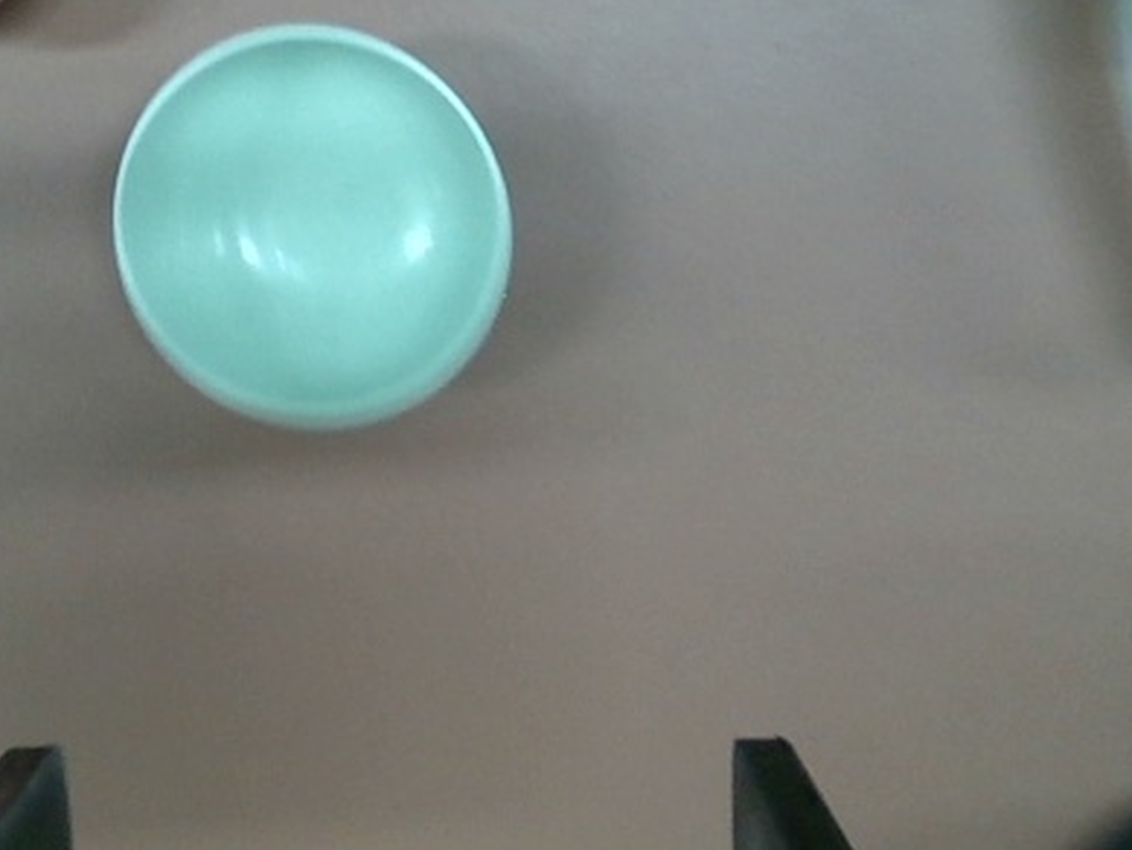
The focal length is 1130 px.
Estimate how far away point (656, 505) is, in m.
0.455
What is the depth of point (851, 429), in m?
0.444
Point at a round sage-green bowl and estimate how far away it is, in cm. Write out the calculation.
Position in the image: (312, 225)
Edges: (314, 27), (314, 429)
Apparent size = 429 - 27 = 402 px
Actual size ≈ 14.2 cm
Depth = focal length · actual size / apparent size = 1130 · 14.2 / 402 = 39.9 cm
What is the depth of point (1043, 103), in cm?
41.0
